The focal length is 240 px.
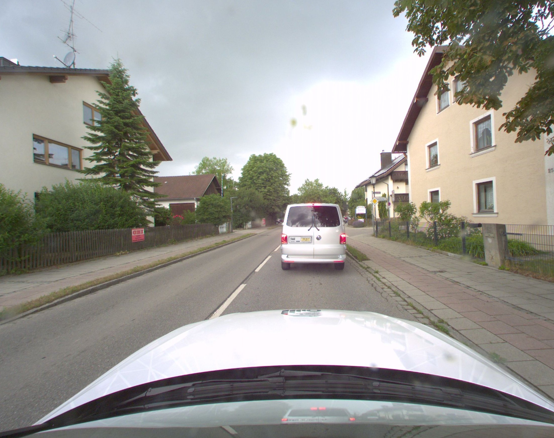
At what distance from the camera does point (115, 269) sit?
7.75 meters

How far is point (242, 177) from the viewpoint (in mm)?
48050

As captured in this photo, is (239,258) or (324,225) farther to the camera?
(239,258)

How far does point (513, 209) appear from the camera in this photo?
8.71m

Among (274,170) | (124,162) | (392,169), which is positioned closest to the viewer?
(124,162)

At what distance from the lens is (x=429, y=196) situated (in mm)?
14243

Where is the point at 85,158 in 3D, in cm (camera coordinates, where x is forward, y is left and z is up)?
(1492, 1084, 343)

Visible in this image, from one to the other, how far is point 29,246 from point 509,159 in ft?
53.9

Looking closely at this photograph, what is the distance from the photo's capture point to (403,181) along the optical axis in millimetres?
33524

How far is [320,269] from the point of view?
673 cm

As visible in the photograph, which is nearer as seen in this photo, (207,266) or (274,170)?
(207,266)

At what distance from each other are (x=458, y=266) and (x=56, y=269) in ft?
38.9

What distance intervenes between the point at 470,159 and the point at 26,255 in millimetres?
17002

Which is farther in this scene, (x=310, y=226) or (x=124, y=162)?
(x=124, y=162)

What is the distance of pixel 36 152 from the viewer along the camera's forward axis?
12785 mm

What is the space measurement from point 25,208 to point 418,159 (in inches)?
727

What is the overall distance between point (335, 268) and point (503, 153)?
29.3 feet

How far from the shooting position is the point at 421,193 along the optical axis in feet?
49.8

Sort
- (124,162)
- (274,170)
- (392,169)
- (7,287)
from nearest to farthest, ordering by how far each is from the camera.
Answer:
(7,287) → (124,162) → (392,169) → (274,170)

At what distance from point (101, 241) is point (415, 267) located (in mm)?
11196

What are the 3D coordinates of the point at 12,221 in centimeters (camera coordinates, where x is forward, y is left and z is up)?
(686, 672, -6)

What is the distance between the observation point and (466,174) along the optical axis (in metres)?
11.1

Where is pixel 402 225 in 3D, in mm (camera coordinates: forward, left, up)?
(14040, -7604, -369)
